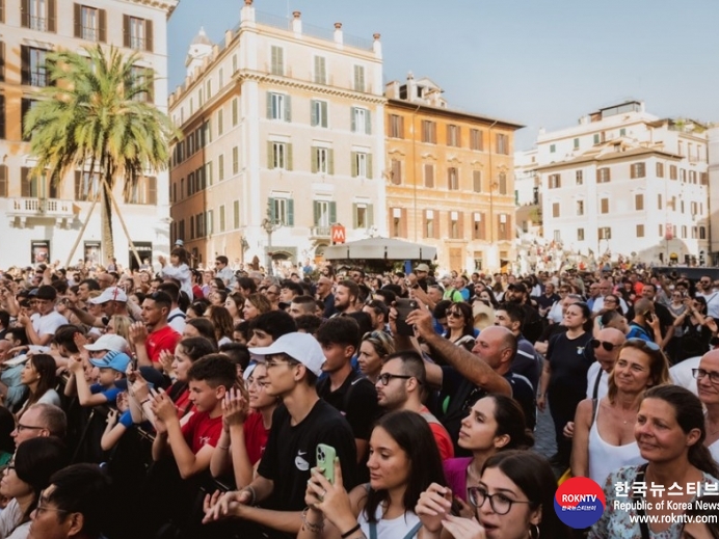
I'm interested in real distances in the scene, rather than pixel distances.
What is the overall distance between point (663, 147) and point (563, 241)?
1241cm

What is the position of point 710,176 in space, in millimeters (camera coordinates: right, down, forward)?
(36789, -9814, 68728)

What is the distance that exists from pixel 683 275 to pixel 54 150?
78.8 ft

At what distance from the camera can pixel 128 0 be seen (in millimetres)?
33704

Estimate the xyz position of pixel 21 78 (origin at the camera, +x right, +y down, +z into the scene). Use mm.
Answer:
(-16479, -9315, 31420)

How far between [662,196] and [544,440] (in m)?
58.5

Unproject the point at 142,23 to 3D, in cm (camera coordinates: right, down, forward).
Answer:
(-1153, -1310, 3440)

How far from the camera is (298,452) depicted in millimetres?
3178

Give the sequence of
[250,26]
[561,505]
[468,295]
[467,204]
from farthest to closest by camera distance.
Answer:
[467,204]
[250,26]
[468,295]
[561,505]

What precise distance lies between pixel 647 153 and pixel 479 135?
781 inches

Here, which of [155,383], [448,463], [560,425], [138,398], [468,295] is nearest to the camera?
[448,463]

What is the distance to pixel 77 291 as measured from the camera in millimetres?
10645

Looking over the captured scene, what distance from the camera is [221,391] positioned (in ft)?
12.9

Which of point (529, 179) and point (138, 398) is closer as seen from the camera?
point (138, 398)

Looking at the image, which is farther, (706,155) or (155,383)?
(706,155)

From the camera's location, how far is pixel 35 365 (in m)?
5.26

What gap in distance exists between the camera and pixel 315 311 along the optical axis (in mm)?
7599

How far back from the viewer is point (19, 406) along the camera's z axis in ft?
18.6

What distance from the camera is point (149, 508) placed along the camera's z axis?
418cm

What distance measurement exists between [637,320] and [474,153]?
1584 inches

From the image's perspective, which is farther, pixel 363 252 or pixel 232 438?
pixel 363 252

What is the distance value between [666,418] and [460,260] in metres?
42.5

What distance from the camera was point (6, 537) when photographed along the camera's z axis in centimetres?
344
